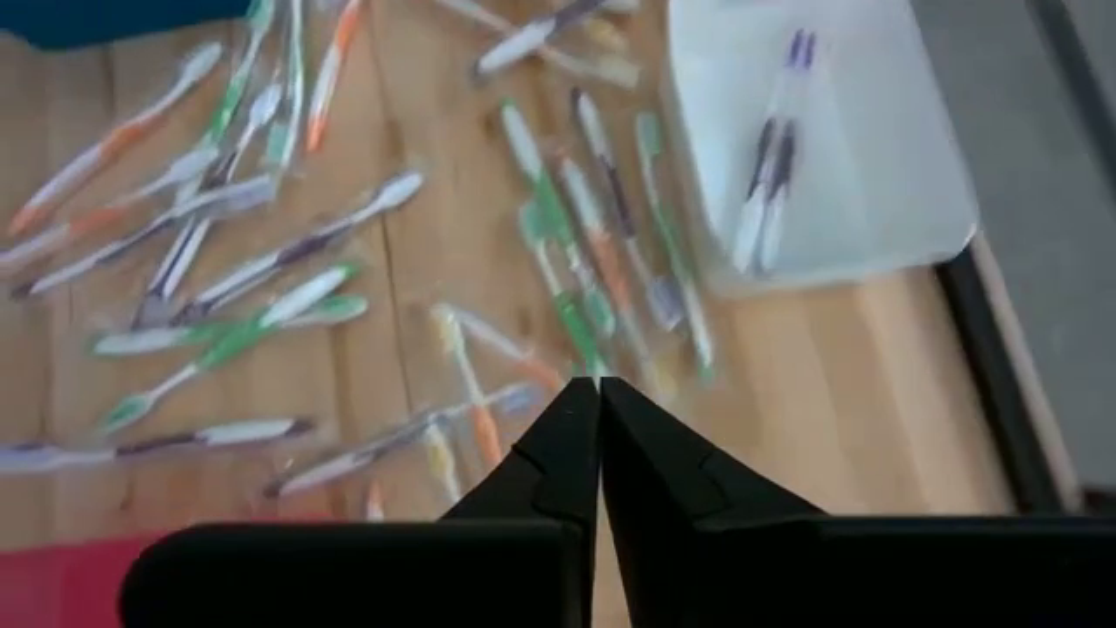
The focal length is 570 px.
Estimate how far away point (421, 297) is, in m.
0.370
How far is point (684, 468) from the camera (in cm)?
7.0
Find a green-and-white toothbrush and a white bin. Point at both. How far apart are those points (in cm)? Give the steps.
Green-and-white toothbrush: pixel (525, 149), depth ~ 38.5 cm
White bin: pixel (881, 208), depth ~ 35.7 cm
Gap across the image ~ 23.1 cm
Depth gap = 38.5 - 35.7 = 2.8 cm
Distance = sqrt(gap across the image**2 + depth gap**2) = sqrt(23.1**2 + 2.8**2) = 23.3 cm
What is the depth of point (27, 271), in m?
0.370
